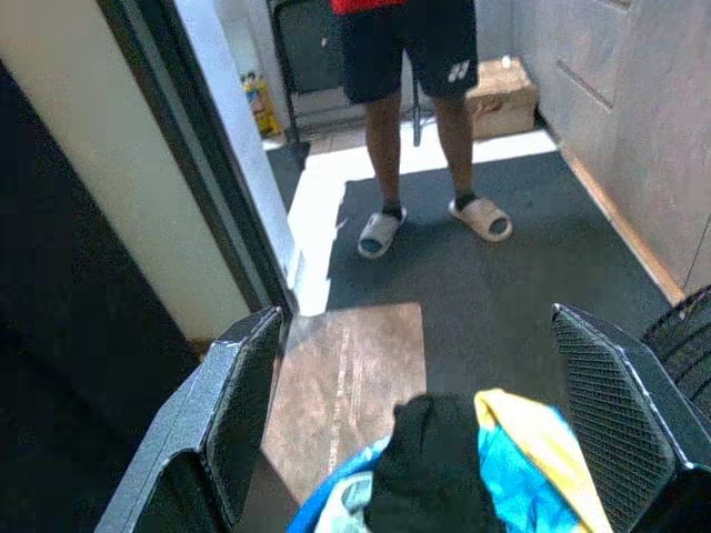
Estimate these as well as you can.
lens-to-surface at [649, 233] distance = 1165 millimeters
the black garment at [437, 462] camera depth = 379 millimeters
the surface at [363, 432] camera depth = 987 millimeters
